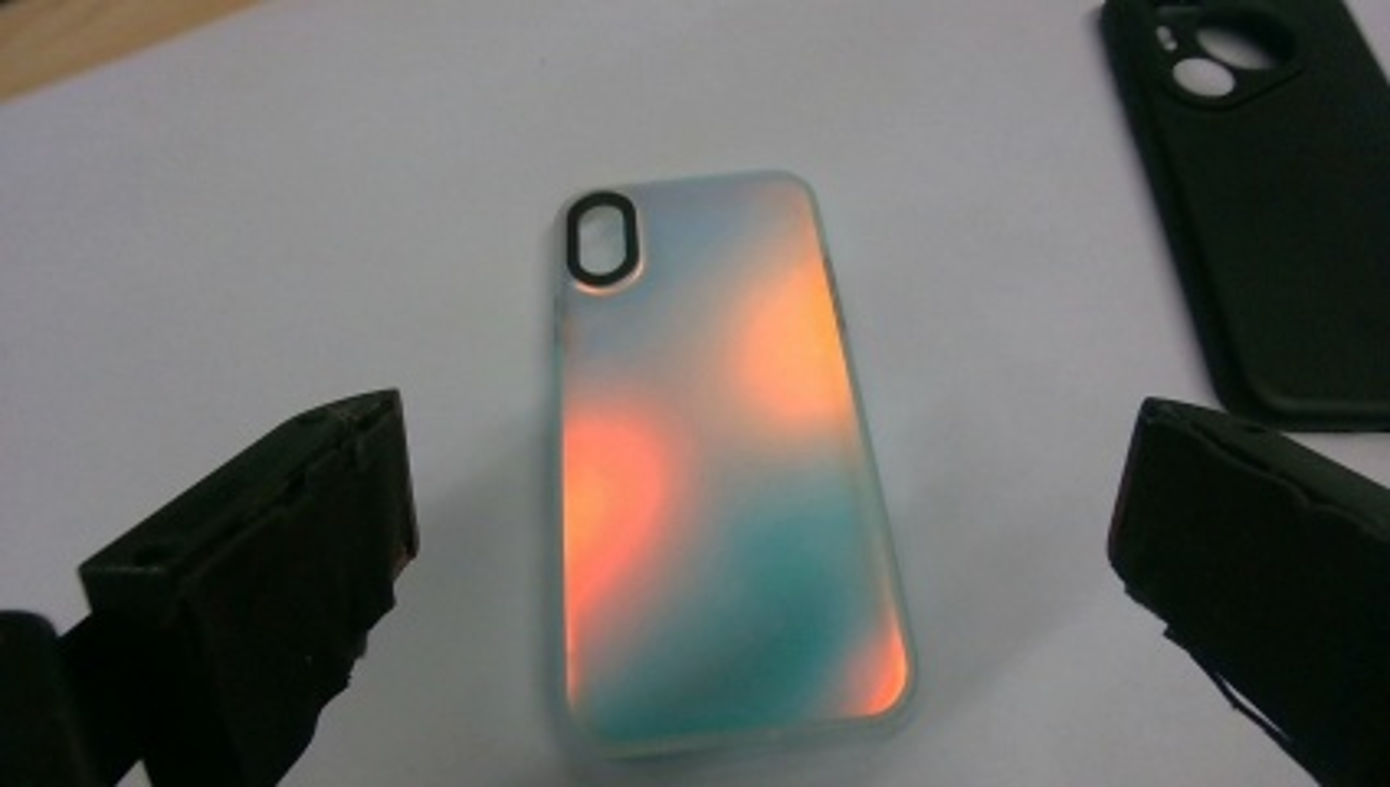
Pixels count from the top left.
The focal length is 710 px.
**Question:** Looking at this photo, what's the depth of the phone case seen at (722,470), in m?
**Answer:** Around 0.163m.

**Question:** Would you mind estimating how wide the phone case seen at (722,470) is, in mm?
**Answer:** 76mm wide.

